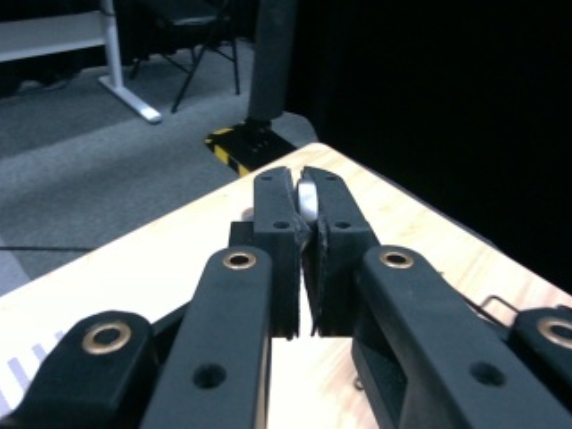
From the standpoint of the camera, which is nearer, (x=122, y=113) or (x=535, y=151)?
(x=535, y=151)

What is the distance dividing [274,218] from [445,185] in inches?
50.88

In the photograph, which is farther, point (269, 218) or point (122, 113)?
point (122, 113)

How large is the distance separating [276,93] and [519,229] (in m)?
1.023

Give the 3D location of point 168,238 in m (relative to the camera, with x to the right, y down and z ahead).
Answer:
(-0.158, 0.033, 0.517)

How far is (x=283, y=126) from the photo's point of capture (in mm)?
1976

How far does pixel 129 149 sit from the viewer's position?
1706 mm

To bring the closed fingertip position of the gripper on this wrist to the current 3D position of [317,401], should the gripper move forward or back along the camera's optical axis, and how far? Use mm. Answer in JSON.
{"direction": "forward", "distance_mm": 287}

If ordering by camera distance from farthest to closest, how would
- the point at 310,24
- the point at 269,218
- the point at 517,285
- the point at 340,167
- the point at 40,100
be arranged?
the point at 40,100 → the point at 310,24 → the point at 340,167 → the point at 517,285 → the point at 269,218

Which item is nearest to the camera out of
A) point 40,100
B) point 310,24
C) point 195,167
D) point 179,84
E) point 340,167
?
point 340,167

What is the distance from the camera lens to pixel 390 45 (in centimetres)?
125.8

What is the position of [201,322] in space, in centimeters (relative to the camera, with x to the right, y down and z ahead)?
(-1.3, 1.7, 6.0)

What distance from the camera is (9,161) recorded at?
4.999 ft

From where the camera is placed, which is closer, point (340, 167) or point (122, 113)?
point (340, 167)

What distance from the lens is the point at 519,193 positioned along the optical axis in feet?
3.592

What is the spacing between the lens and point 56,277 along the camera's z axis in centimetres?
44.5

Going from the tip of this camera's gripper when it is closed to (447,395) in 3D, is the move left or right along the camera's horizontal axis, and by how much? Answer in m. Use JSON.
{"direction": "right", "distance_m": 0.020}

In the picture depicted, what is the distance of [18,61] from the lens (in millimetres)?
1883

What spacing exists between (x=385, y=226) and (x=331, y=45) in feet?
3.463

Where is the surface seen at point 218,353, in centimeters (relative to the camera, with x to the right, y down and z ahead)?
(-0.9, 2.0, 5.4)

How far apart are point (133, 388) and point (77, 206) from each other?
155.6 centimetres

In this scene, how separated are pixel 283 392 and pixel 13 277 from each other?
114.2cm

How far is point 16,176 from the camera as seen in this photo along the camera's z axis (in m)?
1.471

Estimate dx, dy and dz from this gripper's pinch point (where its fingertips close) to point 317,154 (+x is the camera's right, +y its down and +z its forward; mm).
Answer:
(57, -107, 620)

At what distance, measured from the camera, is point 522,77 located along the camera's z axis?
0.994 meters

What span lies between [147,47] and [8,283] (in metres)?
1.660

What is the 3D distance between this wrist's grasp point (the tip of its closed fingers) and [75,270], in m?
0.437
